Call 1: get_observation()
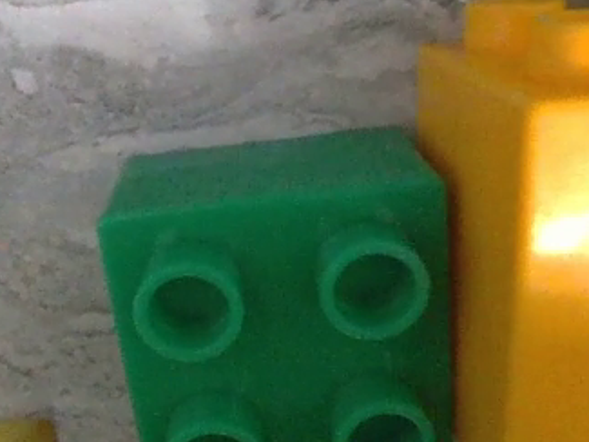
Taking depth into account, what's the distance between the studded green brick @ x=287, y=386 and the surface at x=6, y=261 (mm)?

38

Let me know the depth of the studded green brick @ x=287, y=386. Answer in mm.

68

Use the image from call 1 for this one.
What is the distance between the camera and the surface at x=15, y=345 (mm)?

87

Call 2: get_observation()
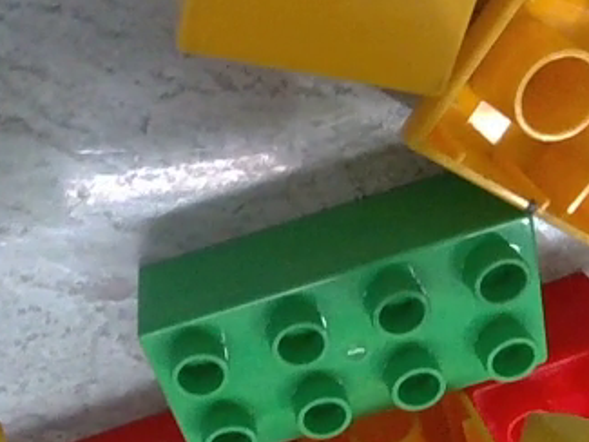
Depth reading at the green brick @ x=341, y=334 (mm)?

115

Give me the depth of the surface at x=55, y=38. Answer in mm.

103

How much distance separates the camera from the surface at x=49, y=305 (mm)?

126

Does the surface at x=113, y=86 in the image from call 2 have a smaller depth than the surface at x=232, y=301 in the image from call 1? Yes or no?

No.

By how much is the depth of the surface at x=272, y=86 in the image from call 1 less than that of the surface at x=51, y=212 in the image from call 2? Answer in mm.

38

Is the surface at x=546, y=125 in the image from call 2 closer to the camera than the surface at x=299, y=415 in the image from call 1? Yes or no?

No.

